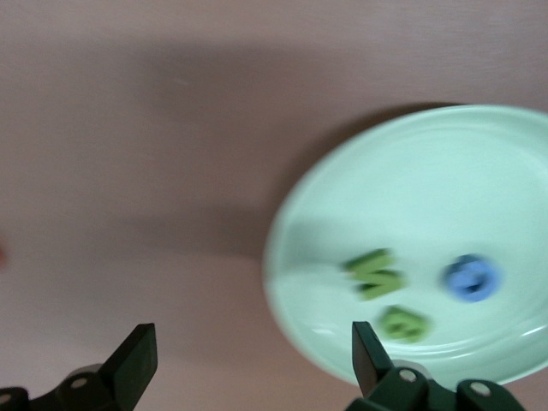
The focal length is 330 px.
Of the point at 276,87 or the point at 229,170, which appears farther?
the point at 229,170

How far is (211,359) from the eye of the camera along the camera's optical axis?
279 millimetres

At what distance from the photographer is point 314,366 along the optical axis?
269 millimetres

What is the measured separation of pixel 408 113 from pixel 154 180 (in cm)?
15.9

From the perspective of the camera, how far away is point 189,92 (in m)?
0.189

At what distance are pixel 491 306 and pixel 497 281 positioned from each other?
2.2cm

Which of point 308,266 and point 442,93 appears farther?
point 308,266

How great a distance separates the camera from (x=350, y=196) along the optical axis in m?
0.201

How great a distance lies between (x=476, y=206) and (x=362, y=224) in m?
0.067

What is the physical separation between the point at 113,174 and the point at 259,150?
3.88 inches

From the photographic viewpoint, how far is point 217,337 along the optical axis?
26.7 cm

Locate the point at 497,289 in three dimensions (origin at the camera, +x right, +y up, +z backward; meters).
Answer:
(0.147, -0.055, -0.217)

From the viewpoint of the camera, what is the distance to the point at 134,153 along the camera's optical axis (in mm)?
208

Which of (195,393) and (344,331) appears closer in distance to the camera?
(344,331)

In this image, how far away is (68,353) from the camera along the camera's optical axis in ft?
0.972

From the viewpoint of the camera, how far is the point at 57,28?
18.2cm

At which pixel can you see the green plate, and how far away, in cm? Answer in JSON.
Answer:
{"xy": [479, 171], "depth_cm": 18.7}

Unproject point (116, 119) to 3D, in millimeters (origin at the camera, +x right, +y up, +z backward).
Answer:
(-97, 53, -200)
